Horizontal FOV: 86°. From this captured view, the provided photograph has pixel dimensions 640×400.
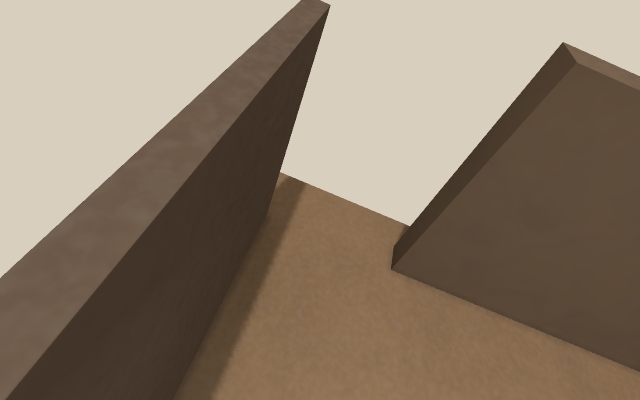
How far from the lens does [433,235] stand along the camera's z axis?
2.373m

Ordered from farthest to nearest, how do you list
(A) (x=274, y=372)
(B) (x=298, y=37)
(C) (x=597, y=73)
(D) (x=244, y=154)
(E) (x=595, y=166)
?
1. (A) (x=274, y=372)
2. (E) (x=595, y=166)
3. (C) (x=597, y=73)
4. (B) (x=298, y=37)
5. (D) (x=244, y=154)

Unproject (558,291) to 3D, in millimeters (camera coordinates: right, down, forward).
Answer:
(1687, 647, 2437)

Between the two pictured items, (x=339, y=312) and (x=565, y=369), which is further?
(x=565, y=369)

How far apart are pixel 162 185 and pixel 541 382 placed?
9.747ft

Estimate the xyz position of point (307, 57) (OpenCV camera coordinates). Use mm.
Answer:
(-56, -644, 1556)

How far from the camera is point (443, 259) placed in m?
2.512

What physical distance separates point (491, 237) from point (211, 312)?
1.792 metres

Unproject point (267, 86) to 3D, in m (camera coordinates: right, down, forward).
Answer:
(-0.159, -0.344, 1.044)

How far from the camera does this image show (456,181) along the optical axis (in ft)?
7.191

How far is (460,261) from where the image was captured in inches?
97.69

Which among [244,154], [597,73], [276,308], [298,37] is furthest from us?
[276,308]

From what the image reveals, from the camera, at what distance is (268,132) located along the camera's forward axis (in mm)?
1368

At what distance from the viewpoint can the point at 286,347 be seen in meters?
2.121

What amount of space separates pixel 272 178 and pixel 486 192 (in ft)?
4.196

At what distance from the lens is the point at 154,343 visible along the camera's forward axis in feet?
3.189

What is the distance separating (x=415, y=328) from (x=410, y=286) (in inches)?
13.19

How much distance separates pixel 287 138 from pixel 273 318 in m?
1.144

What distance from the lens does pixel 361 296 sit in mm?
2513

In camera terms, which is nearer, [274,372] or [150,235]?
[150,235]

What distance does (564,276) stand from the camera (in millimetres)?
2325

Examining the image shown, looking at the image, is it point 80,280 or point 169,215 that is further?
point 169,215

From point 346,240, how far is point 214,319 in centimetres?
118.3
